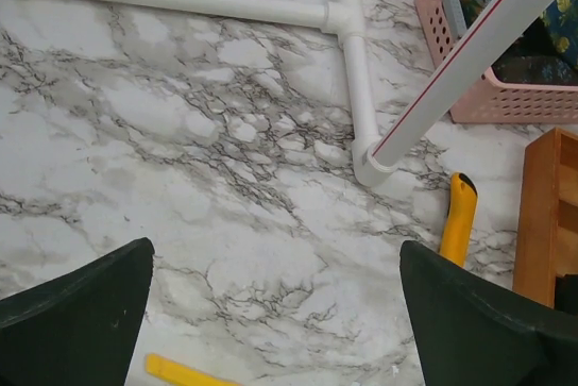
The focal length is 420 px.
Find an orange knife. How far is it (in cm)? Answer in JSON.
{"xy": [459, 219], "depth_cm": 41.3}
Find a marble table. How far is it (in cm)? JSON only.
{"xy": [164, 150], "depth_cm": 39.2}
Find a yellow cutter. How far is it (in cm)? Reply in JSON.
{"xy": [206, 385], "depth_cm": 31.9}
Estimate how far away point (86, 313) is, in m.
0.102
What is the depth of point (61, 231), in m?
0.345
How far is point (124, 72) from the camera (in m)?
0.413
